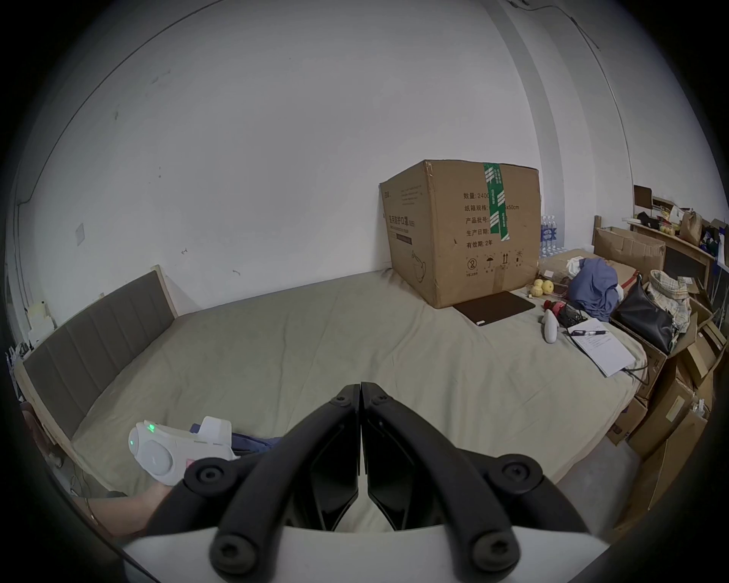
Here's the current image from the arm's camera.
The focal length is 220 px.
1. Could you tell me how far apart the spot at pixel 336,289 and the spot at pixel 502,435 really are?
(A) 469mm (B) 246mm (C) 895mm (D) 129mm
C
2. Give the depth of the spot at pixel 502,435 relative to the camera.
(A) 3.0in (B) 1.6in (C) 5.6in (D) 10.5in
D
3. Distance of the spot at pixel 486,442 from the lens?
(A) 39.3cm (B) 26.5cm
B
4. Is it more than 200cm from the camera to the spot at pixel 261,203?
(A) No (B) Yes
A
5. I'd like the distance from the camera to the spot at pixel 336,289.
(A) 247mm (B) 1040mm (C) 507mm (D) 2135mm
B
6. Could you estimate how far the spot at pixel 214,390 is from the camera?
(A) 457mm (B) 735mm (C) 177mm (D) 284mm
A
